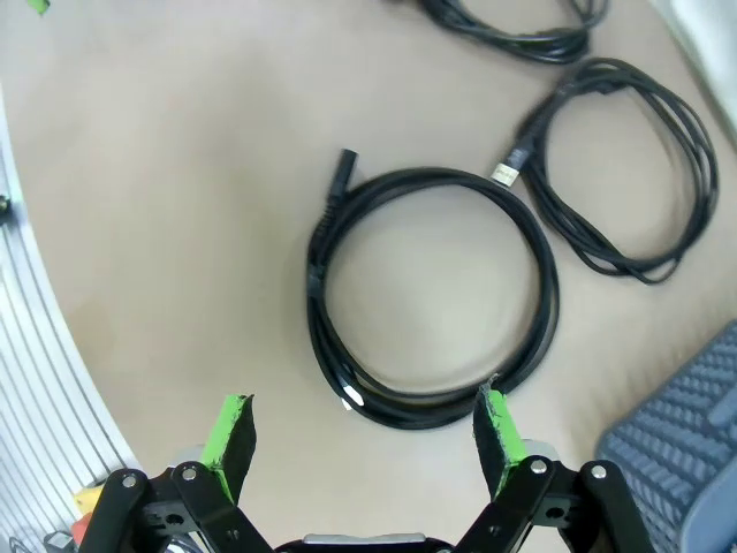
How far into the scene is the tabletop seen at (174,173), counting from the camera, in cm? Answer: It's about 26.1 cm away.
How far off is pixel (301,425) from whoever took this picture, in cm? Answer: Roughly 26.4 cm from the viewpoint.
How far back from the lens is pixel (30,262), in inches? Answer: Close to 15.4 in.
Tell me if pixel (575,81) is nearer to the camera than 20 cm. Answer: No
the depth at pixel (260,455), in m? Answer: It's roughly 0.264 m from the lens.
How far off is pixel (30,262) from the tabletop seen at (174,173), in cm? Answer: About 31.4 cm.
